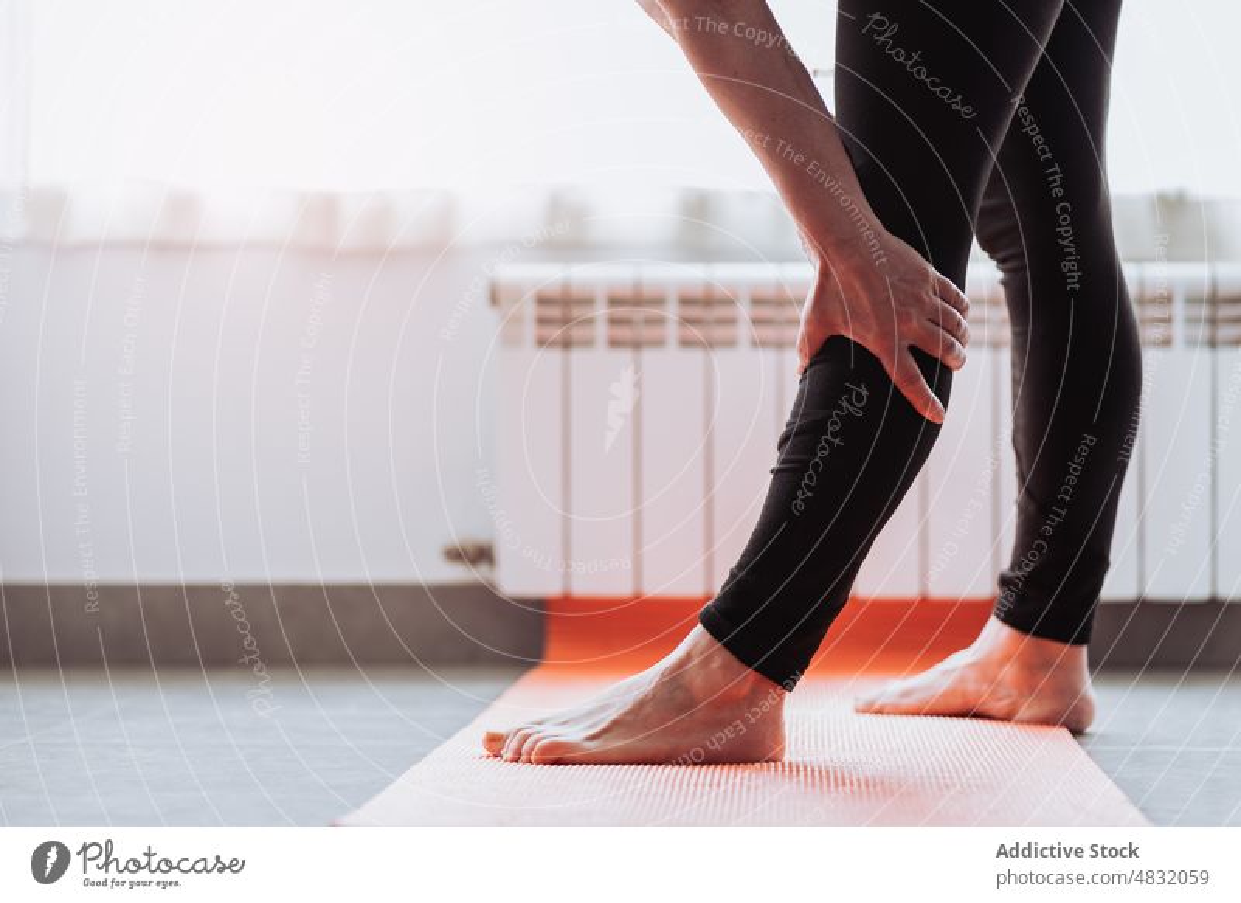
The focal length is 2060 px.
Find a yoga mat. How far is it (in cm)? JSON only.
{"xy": [762, 795], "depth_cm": 153.2}
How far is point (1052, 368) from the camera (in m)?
1.86
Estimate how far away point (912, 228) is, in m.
1.59
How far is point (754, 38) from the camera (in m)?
1.61
